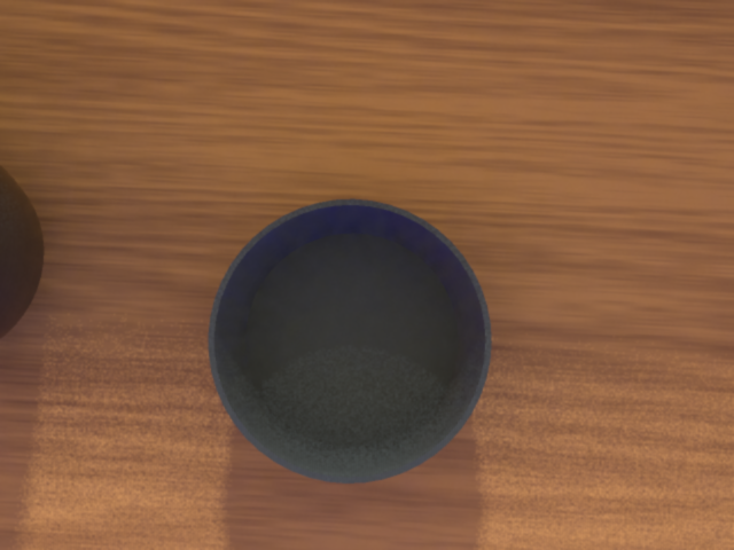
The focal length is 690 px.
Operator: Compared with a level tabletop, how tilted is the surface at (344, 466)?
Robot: around 81°
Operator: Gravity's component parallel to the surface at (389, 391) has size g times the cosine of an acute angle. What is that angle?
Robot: around 90°
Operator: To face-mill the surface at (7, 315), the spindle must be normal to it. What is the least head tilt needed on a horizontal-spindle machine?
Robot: around 9°
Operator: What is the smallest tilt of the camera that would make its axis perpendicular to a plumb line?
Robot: around 85°
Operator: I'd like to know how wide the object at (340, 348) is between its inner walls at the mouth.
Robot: around 10 centimetres
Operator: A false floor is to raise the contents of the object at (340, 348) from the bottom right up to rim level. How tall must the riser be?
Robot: around 3 centimetres
